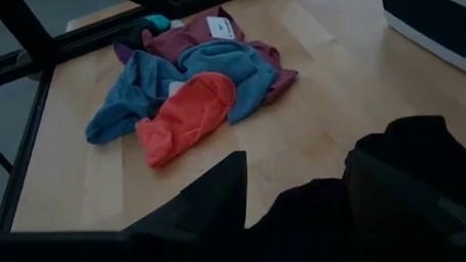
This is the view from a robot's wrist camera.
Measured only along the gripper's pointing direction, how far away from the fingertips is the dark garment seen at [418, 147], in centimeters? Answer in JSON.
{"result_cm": 14.9}

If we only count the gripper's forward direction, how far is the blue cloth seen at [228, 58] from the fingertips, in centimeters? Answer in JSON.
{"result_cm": 29.9}

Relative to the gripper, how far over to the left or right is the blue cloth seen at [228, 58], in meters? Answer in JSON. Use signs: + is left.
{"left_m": 0.057}

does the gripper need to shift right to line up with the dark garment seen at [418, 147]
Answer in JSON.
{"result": true}

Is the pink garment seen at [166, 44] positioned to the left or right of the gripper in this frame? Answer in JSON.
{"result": "left"}

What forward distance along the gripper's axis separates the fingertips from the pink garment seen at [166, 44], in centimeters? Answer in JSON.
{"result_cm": 35.8}

